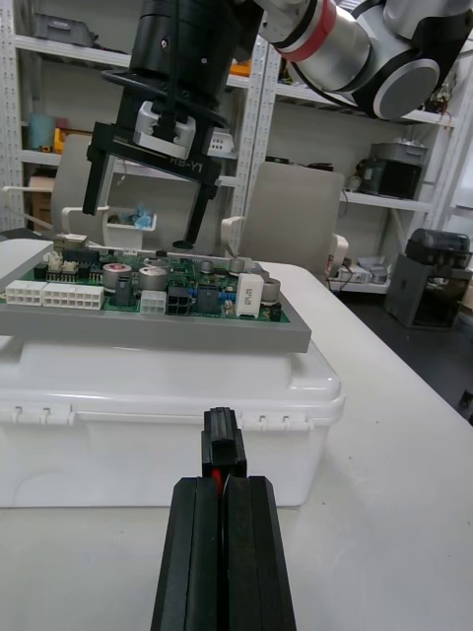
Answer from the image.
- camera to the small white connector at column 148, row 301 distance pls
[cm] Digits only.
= 23.0
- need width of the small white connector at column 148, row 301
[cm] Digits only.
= 1.4
